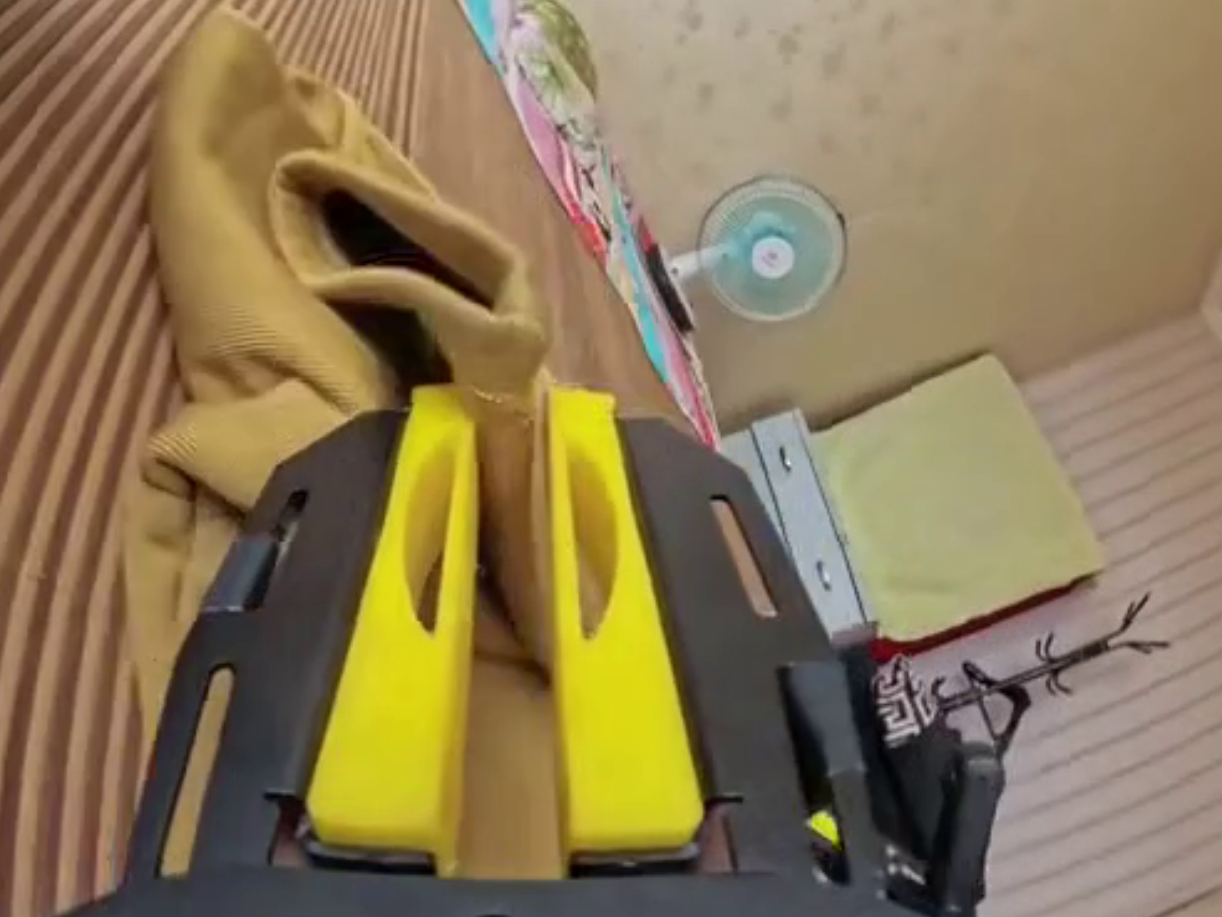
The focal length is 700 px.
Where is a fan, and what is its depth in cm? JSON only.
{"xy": [766, 247], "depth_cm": 237.0}
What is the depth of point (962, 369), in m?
3.546
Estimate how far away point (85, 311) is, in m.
0.242
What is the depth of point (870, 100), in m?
2.360
